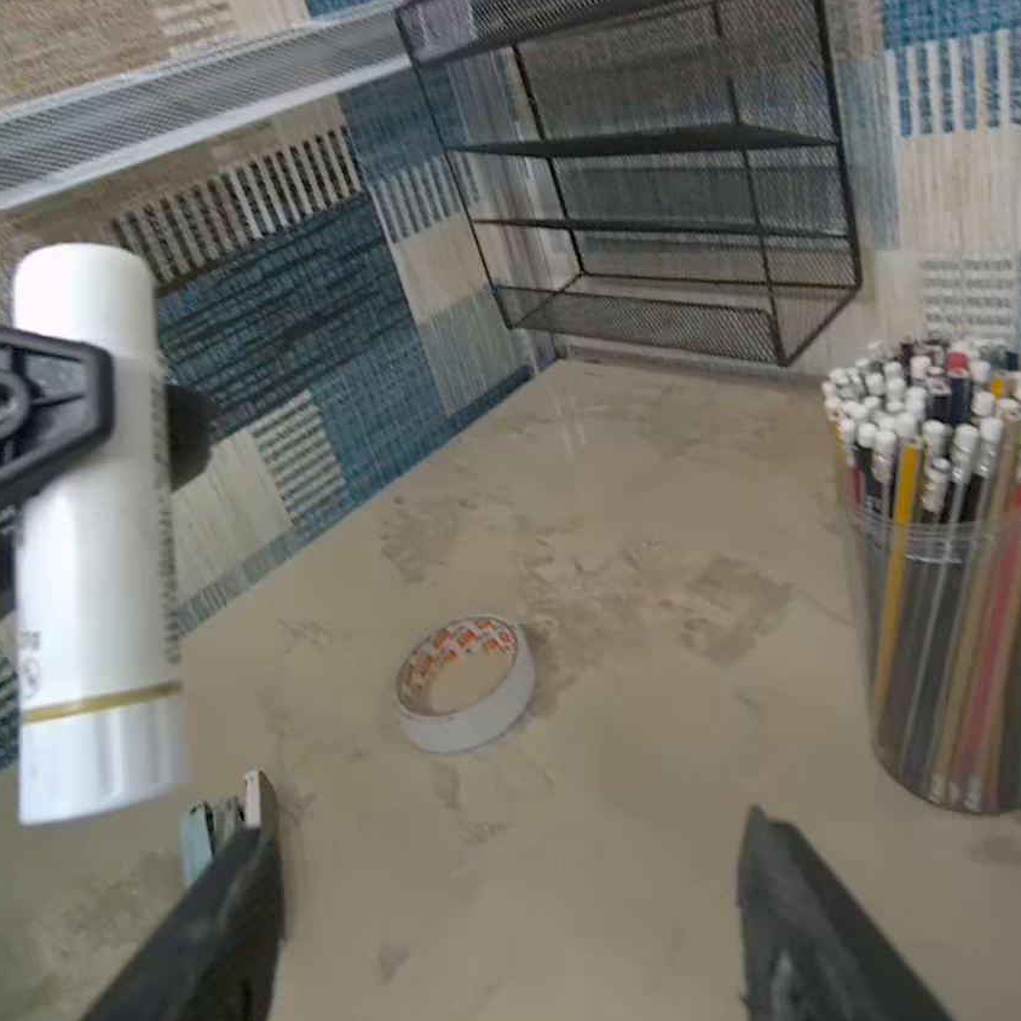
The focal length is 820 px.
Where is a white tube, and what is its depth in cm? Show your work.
Position in the image: (103, 709)
Endpoints: (95, 244), (104, 811)
Size in the image = √((104 − 95)² + (811 − 244)²) = 567 px
Actual size ≈ 9.1 cm
Distance from the camera = focal length × actual size / size in the image = 820 × 9.1 / 567 = 13.2 cm
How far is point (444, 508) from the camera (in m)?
0.734
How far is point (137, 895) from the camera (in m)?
0.469
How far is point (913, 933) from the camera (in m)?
0.333
